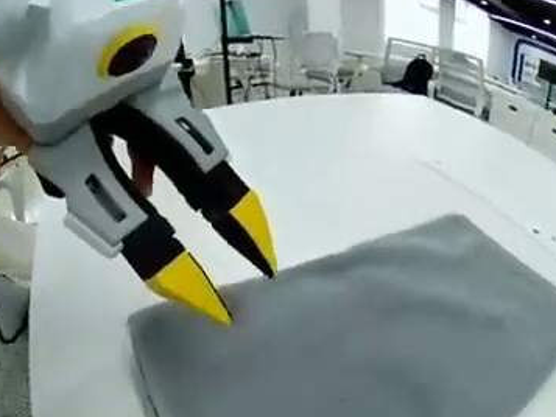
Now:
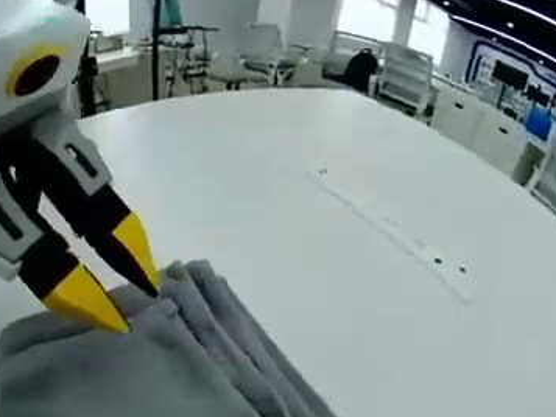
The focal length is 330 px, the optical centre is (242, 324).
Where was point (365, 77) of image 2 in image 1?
[423, 82]
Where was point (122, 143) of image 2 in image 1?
[256, 131]
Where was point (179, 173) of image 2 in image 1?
[327, 155]
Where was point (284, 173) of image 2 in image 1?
[409, 161]
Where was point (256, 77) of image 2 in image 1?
[317, 84]
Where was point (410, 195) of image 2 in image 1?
[503, 183]
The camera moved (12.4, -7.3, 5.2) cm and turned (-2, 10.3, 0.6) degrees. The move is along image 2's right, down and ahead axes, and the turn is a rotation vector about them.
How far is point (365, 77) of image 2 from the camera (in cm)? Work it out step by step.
Match in image 1: (423, 82)
Lens distortion: too large to triangulate
Depth ≈ 192.5 cm
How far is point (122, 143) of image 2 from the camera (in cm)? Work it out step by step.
Match in image 1: (256, 131)
Lens distortion: too large to triangulate
Depth ≈ 45.2 cm
